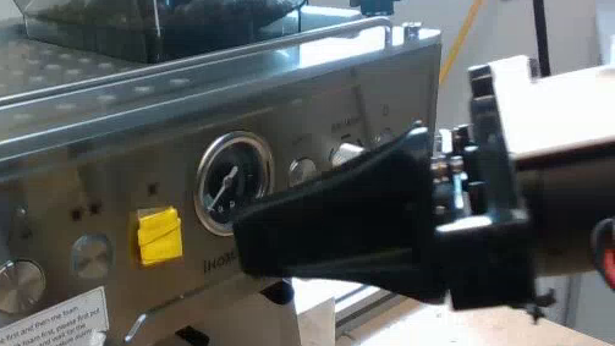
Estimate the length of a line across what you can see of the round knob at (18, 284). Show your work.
Real size ≈ 2.0 cm
Edge pixels: (4, 313), (31, 260)
Size in the image = √((31 - 4)² + (313 - 260)²) = 59 px
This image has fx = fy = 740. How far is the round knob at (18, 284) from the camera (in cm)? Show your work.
Depth = focal length × real size / size in the image = 740 × 2.0 / 59 = 25.1 cm
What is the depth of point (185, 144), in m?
0.291
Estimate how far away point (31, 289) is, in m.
0.257
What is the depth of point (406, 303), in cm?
77.9
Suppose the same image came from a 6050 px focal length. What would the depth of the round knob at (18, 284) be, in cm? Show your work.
Depth = focal length × real size / size in the image = 6050 × 2.0 / 59 = 205.1 cm
